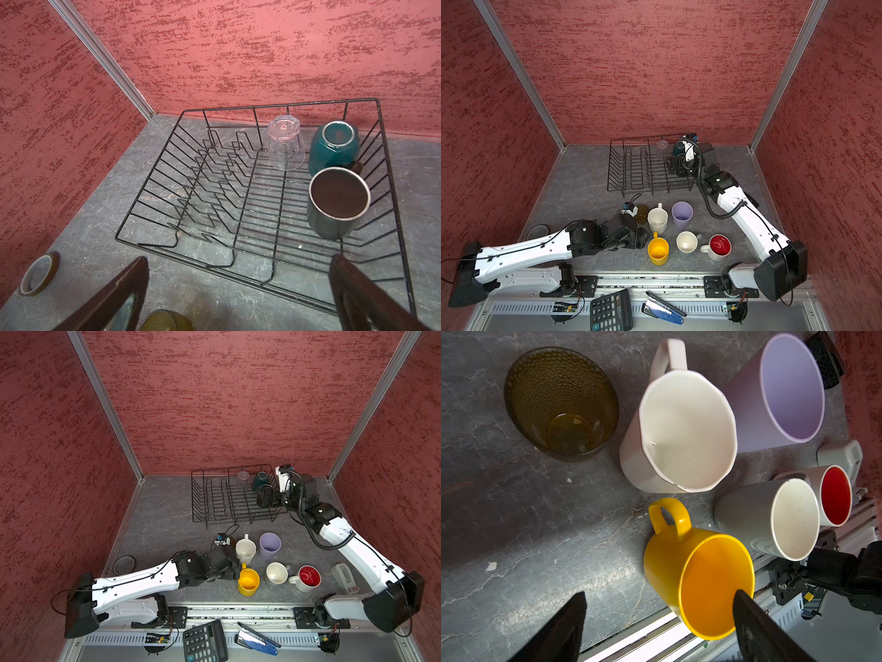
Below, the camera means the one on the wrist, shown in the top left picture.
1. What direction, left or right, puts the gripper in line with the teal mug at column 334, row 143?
right
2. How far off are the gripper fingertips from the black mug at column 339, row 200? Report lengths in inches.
8.9
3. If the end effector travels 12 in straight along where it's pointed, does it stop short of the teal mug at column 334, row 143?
nope
